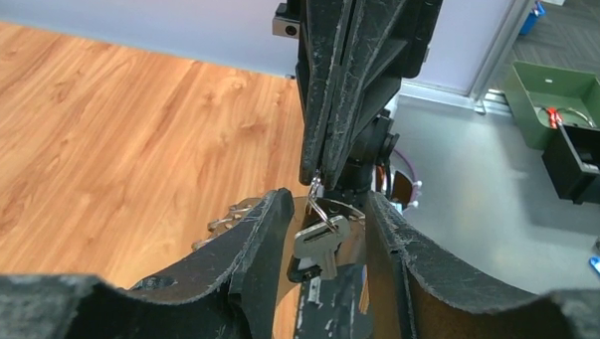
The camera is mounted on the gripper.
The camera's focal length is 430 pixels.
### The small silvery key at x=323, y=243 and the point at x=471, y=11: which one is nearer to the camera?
The small silvery key at x=323, y=243.

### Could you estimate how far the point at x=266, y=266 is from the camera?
97 mm.

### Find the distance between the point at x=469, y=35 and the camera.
772 mm.

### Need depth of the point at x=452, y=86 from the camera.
854 mm.

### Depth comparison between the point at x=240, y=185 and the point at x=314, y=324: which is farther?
The point at x=240, y=185.

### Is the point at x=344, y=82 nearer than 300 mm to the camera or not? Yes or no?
Yes.

